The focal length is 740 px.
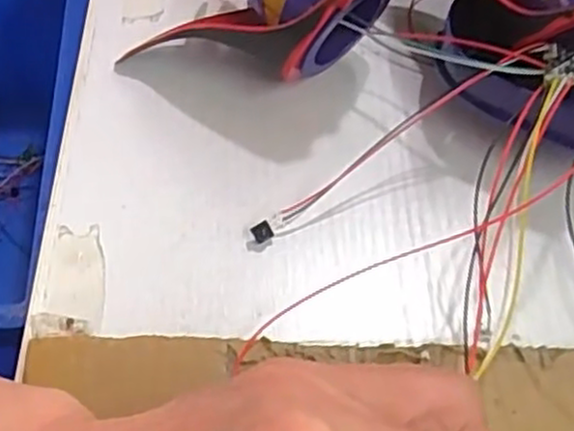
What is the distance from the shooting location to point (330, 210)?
0.285 meters

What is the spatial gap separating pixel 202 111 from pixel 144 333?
108 mm

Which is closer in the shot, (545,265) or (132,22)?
(545,265)

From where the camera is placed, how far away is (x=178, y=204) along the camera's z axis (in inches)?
11.11

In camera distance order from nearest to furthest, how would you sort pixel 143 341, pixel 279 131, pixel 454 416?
pixel 454 416
pixel 143 341
pixel 279 131

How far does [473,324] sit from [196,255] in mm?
97

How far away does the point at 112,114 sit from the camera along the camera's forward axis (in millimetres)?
310

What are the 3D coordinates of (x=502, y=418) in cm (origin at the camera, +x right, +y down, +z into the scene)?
(6.5, 6.2, 23.6)

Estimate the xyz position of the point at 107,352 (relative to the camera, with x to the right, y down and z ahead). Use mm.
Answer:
(-59, 45, 241)

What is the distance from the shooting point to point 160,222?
277 millimetres

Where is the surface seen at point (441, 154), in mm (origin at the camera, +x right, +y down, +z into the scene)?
(61, -25, 306)

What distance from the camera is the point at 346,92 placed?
32.1cm

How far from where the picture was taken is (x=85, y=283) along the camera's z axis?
0.259 metres

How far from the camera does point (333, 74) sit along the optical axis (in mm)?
324

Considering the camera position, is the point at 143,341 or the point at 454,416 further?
the point at 143,341

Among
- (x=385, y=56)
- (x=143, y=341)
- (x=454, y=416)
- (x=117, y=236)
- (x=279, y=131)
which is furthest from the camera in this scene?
(x=385, y=56)

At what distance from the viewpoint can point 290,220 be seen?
27.7cm

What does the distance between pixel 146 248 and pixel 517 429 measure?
136mm

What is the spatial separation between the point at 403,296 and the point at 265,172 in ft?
0.235

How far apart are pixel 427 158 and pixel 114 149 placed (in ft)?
0.417

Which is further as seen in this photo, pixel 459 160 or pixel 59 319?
pixel 459 160

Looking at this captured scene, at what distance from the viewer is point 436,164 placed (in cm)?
30.0

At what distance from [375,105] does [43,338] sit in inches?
6.64
